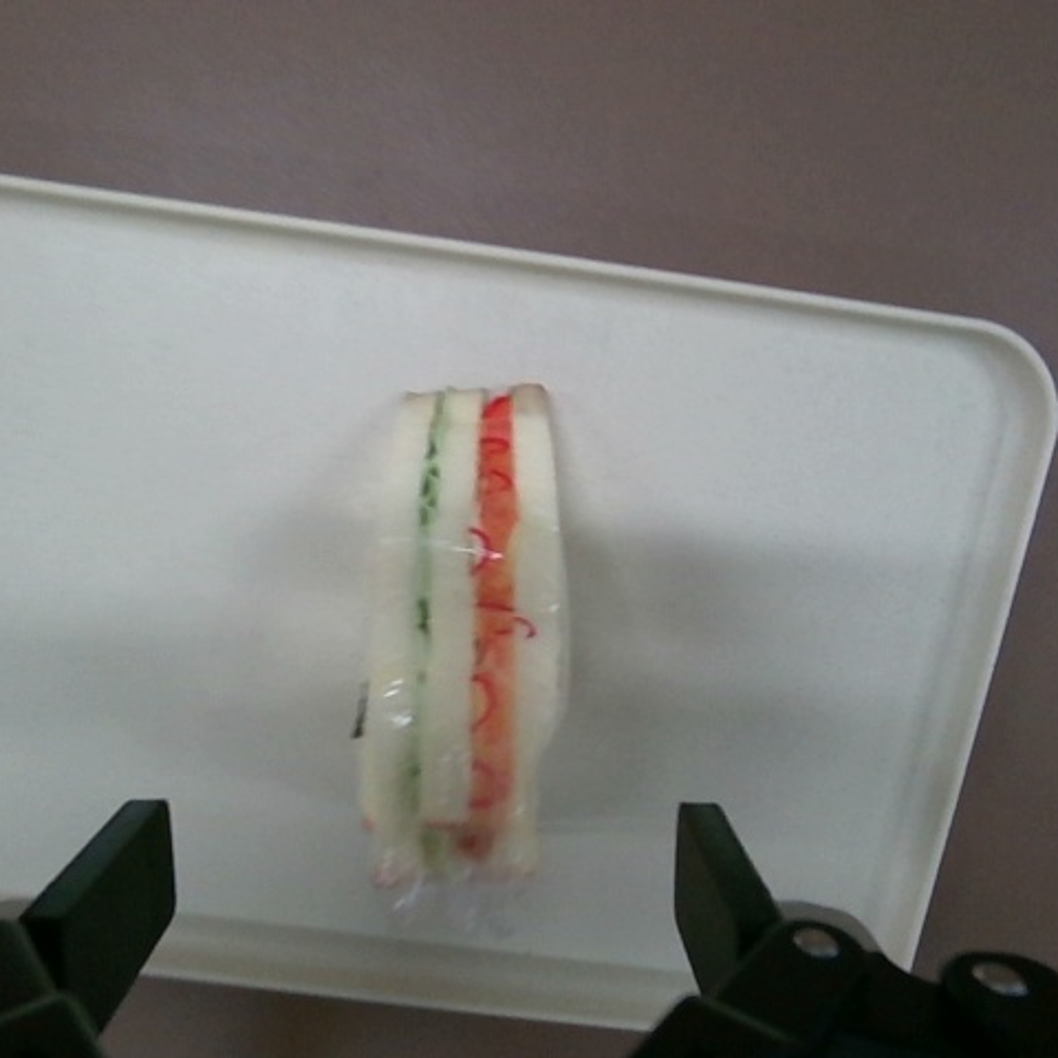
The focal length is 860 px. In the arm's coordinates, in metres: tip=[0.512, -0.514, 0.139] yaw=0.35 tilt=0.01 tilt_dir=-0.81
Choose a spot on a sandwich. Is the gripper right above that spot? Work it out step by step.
Sandwich: at (461, 640)
Spot straight below the gripper: (444, 720)
Gap right in the picture: about 0.005 m
Gap up in the picture: about 0.016 m
Picture right, in the arm's axes = (cos(yaw), sin(yaw)) = (cos(0.35), sin(0.35)) = (0.939, 0.343)
Picture up, in the arm's axes = (-sin(yaw), cos(yaw)) = (-0.343, 0.939)
Move = gap right * picture right + gap up * picture up = 0.005 * (0.939, 0.343) + 0.016 * (-0.343, 0.939) = (-0.001, 0.017) m
Goal = tip + move = (0.512, -0.514) + (-0.001, 0.017) = (0.511, -0.497) m
Distance to move = sqrt((-0.001)^2 + 0.017^2) = 0.017 m
Lined up (within 0.02 m)? 0.017 < 0.02, so yes
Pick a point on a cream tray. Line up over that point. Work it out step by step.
Cream tray: at (115, 486)
Spot straight below the gripper: (444, 720)
Gap right in the picture: about -0.112 m
Gap up in the picture: about 0.050 m
Picture right, in the arm's axes = (cos(yaw), sin(yaw)) = (cos(0.35), sin(0.35)) = (0.939, 0.343)
Picture up, in the arm's axes = (-sin(yaw), cos(yaw)) = (-0.343, 0.939)
Move = gap right * picture right + gap up * picture up = -0.112 * (0.939, 0.343) + 0.050 * (-0.343, 0.939) = (-0.122, 0.009) m
Goal = tip + move = (0.512, -0.514) + (-0.122, 0.009) = (0.390, -0.505) m
Distance to move = sqrt((-0.122)^2 + 0.009^2) = 0.122 m
Lined up before the move (within 0.02 m)? 0.122 >= 0.02, so no
